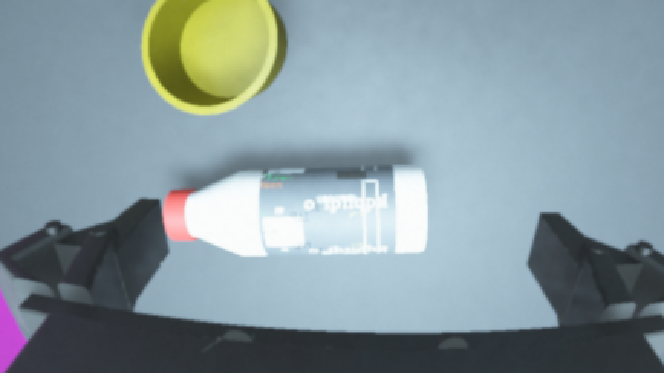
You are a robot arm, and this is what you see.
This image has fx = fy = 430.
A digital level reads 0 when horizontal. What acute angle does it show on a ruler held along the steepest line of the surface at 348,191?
Approximately 42 deg.
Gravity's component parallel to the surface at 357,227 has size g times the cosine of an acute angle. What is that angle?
Approximately 88 deg.
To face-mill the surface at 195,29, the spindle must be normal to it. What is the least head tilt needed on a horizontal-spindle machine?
Approximately 89 deg.
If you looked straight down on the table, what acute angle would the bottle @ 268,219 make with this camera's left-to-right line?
Approximately 3 deg.
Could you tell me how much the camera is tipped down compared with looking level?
Approximately 74 deg.
